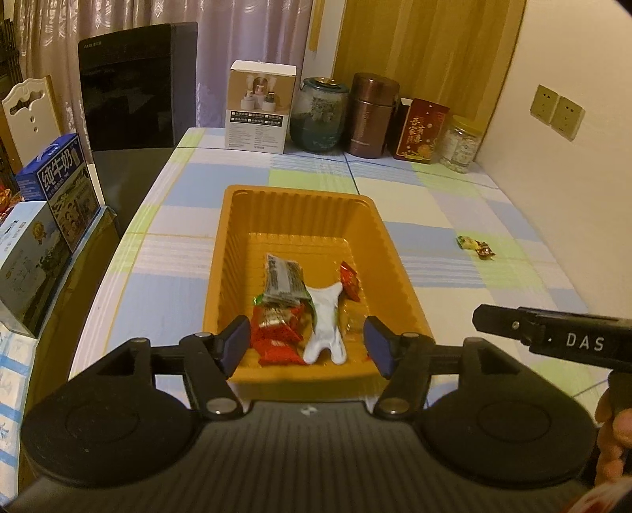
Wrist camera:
Is the point at (126, 416) nearer the camera than the point at (122, 212), or is it the reverse? Reply in plain English.
The nearer to the camera, of the point at (126, 416) and the point at (122, 212), is the point at (126, 416).
I want to know how far the point at (517, 244) is from the camera. Reply in plain English.
Judging by eye, the point at (517, 244) is 52.1 centimeters from the camera.
How far into the scene is the point at (95, 323), counting from the camera? Reply in plain English.
From the viewpoint of this photo, the point at (95, 323) is 27.3 centimeters away.
What's the difference between how far the point at (168, 46) is and how far the point at (286, 386) is from the camera? Reply in plain English.
The depth gap between the point at (286, 386) and the farther point at (168, 46) is 29.2 centimeters.
